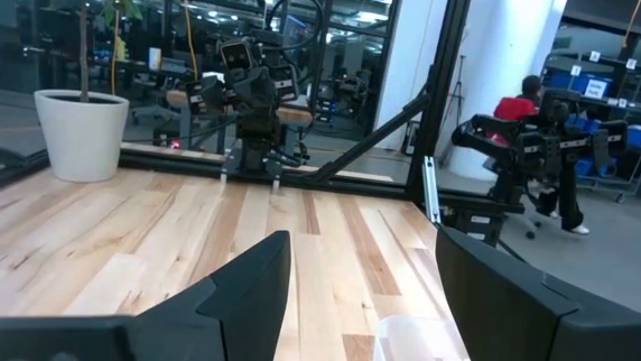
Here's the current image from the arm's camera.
1. Are the camera and the spot at pixel (455,175) separated by more than 1 m? Return JSON.
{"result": true}
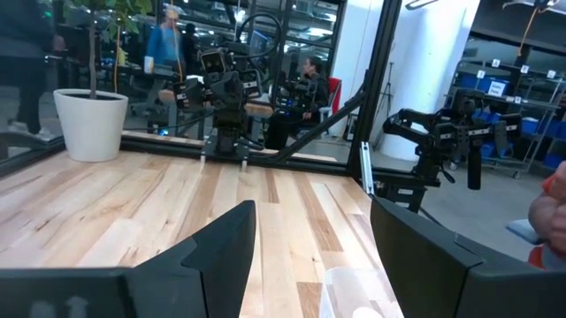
2. Are the camera and the spot at pixel (207,77) separated by more than 1.3 m? Return JSON.
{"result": false}
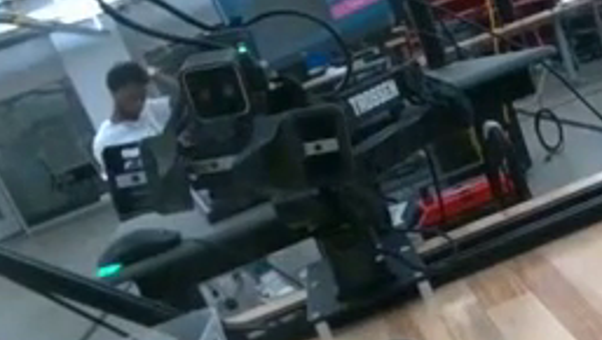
3. Are the camera and the spot at pixel (55,104) separated by more than 6 m? Return JSON.
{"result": false}
